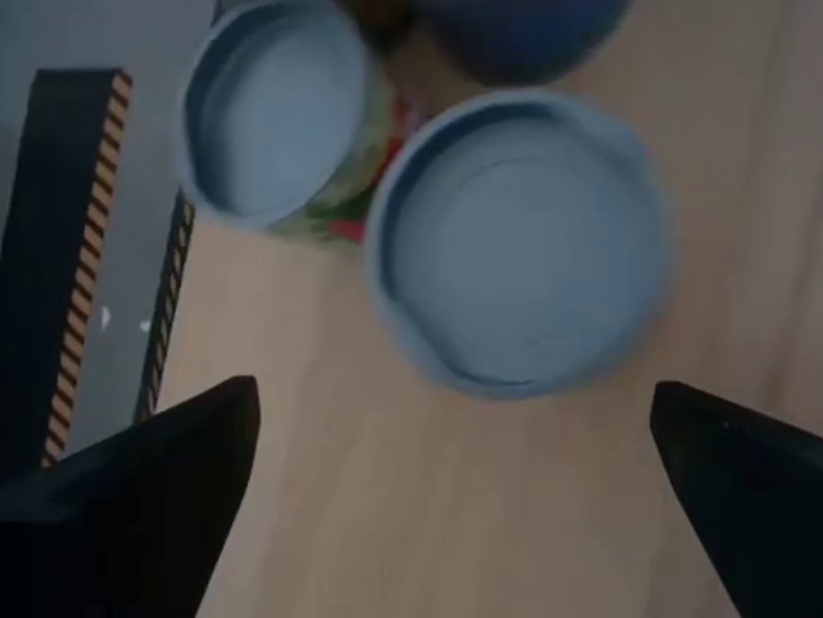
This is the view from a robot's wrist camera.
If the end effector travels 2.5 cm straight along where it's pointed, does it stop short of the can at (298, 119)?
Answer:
yes
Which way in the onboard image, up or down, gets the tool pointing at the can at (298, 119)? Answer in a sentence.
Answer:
To line up on the can at (298, 119), the camera view shows the gripper should go up.
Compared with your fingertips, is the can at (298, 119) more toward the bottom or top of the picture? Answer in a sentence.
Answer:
The can at (298, 119) is closer to the top edge than the fingertips.
